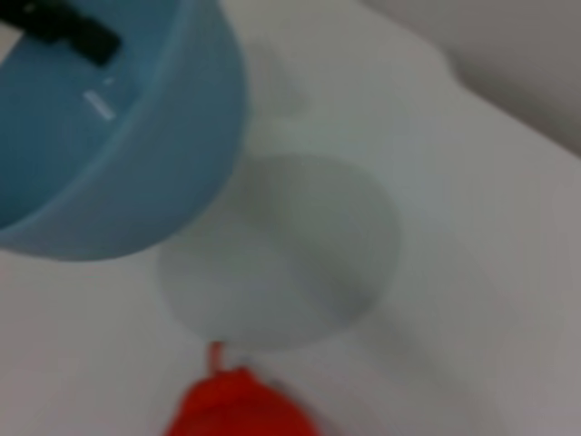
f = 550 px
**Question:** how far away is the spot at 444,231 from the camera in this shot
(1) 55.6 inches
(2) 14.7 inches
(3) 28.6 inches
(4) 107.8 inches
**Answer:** 2

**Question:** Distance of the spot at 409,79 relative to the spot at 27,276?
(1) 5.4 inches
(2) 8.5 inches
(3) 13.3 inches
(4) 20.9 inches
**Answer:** 3

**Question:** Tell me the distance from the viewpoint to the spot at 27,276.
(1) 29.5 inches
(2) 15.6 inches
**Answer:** 2

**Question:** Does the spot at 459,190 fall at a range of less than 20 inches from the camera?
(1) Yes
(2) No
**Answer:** 1

